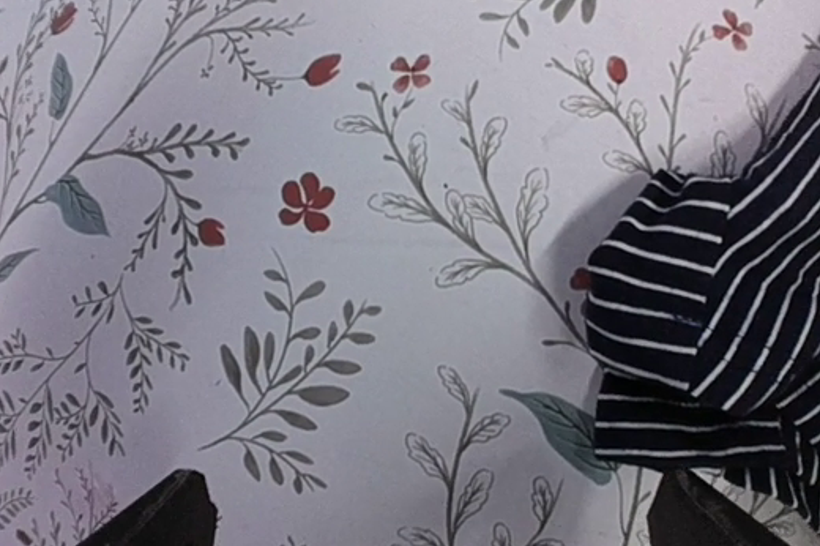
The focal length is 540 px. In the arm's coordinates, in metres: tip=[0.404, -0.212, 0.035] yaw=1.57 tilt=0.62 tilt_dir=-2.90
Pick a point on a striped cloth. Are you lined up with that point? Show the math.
Striped cloth: pixel (762, 310)
Where the gripper would land if lowered vertically: (455, 464)
Offset right in the picture ≈ 0.068 m
Offset up in the picture ≈ 0.036 m
Picture right, in the arm's axes = (cos(yaw), sin(yaw)) = (cos(1.57), sin(1.57)) = (0.001, 1.000)
Picture up, in the arm's axes = (-sin(yaw), cos(yaw)) = (-1.000, 0.001)
Move = offset right * picture right + offset up * picture up = 0.068 * (0.001, 1.000) + 0.036 * (-1.000, 0.001) = (-0.036, 0.068) m
Goal = tip + move = (0.404, -0.212) + (-0.036, 0.068) = (0.368, -0.144) m
Length of the move = sqrt((-0.036)^2 + 0.068^2) = 0.077 m
Lined up (within 0.02 m)? 0.077 >= 0.02, so no
